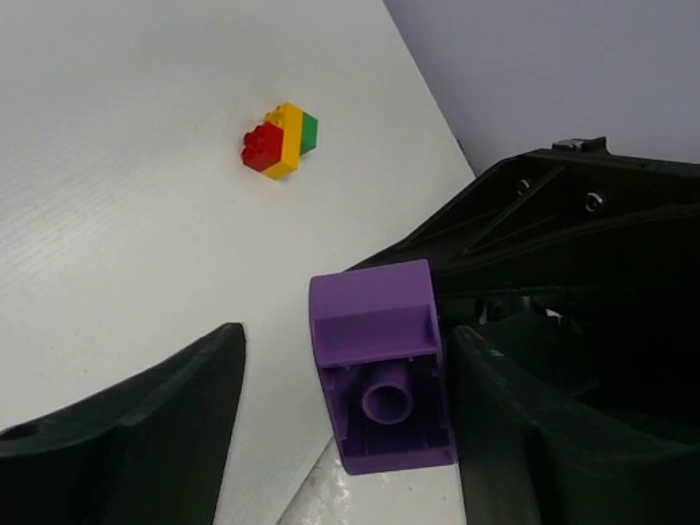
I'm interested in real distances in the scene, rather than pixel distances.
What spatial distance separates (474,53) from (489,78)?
1.60 inches

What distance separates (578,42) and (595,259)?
643 mm

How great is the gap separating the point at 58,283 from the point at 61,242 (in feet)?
0.09

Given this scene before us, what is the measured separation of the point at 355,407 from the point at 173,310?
28.3 centimetres

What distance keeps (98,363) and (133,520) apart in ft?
0.97

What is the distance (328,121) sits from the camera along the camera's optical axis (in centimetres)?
56.5

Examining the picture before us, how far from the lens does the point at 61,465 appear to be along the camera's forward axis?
62mm

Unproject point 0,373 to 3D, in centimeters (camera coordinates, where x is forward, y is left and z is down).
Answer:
(30.4, 20.2, 6.5)

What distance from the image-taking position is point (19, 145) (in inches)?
13.36

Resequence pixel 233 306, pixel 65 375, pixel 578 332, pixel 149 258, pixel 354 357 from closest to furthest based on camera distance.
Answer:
pixel 354 357 → pixel 578 332 → pixel 65 375 → pixel 149 258 → pixel 233 306

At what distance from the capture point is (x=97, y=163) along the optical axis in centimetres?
37.3

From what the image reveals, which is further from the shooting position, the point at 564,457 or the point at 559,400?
the point at 559,400

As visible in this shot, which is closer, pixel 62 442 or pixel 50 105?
pixel 62 442

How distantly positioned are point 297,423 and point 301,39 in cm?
39.2

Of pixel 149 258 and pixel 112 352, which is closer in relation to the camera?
pixel 112 352

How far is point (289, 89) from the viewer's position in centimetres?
53.4

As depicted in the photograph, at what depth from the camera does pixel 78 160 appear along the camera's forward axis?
0.36 meters

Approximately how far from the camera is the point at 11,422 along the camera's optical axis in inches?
11.91

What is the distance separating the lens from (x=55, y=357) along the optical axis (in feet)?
1.07

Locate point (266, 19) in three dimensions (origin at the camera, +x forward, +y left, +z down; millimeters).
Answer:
(531, 83, -243)

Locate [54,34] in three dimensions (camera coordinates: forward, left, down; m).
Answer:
(0.372, 0.206, -0.159)

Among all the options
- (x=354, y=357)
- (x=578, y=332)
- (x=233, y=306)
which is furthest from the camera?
(x=233, y=306)

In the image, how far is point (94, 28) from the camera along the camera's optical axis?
0.39 metres
